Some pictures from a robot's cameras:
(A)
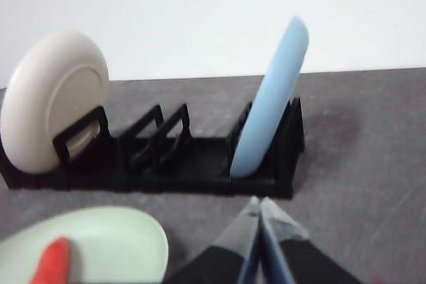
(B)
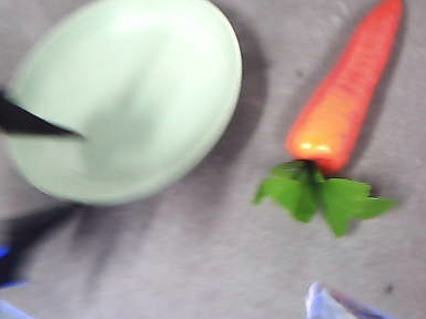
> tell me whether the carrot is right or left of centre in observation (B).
right
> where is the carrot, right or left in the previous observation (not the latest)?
left
